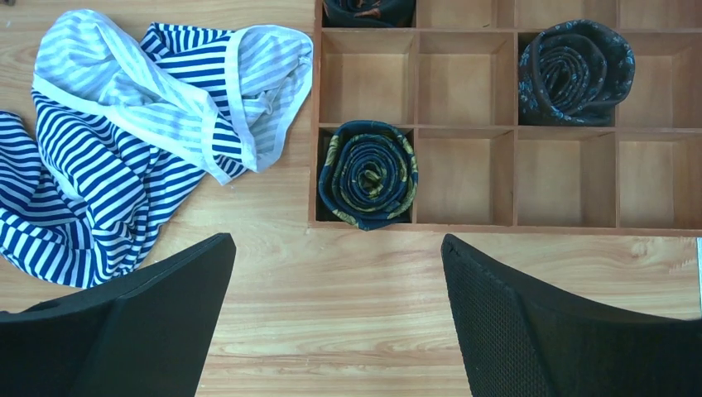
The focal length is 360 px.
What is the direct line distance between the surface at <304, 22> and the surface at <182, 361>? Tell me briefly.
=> That's roughly 33.8 centimeters.
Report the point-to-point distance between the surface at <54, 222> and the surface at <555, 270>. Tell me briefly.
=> About 47.7 centimeters apart.
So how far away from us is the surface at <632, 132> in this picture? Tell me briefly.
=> I'd estimate 30.8 centimeters.
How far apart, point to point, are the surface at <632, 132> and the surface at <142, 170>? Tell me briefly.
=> Straight line: 43.2 centimeters.
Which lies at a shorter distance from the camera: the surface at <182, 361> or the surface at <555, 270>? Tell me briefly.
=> It looks like the surface at <182, 361> is nearer.
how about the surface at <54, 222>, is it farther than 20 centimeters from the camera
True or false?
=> true
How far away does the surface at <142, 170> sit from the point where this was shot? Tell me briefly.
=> 31.4 centimeters or so.
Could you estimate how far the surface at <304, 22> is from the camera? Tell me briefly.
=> It's roughly 35.8 centimeters from the lens.
